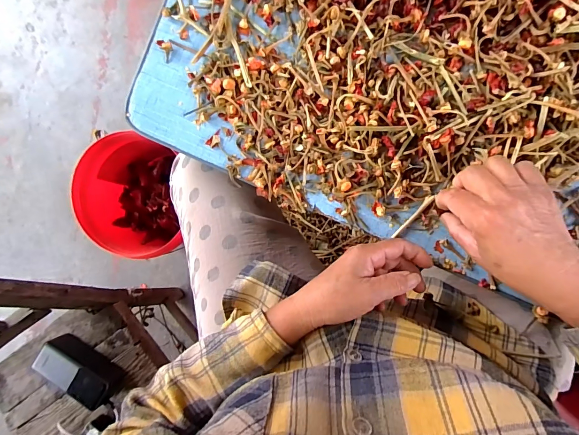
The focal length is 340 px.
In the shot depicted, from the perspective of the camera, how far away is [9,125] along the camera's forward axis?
1015 mm

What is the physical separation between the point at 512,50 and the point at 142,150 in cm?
74.7

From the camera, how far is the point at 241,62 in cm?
36.1

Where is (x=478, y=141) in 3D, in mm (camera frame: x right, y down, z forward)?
(186, -75, 332)

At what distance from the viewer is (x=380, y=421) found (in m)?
0.222

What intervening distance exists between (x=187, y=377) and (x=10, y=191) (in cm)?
104.2

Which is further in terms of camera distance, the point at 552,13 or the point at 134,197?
the point at 134,197

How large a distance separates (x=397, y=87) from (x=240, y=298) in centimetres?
28.6

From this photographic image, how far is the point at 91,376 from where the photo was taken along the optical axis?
530mm

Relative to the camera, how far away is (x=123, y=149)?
0.754 metres

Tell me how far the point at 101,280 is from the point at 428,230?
3.066 feet

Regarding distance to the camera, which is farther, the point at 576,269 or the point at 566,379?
the point at 566,379

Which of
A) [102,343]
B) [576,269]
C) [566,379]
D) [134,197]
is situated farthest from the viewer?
[134,197]

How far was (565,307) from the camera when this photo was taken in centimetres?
25.7

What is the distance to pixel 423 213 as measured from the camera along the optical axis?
34.5 cm

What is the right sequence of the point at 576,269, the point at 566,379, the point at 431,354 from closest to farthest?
the point at 576,269
the point at 431,354
the point at 566,379

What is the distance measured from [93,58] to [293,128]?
0.875 metres

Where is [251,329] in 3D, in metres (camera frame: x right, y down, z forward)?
(-0.036, 0.104, 0.314)

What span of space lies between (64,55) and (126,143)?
18.93 inches

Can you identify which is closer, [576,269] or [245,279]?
[576,269]

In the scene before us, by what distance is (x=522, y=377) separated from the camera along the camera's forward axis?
335mm

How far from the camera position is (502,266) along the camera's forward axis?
0.895 ft

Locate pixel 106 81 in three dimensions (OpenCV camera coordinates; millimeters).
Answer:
(-526, -389, 969)
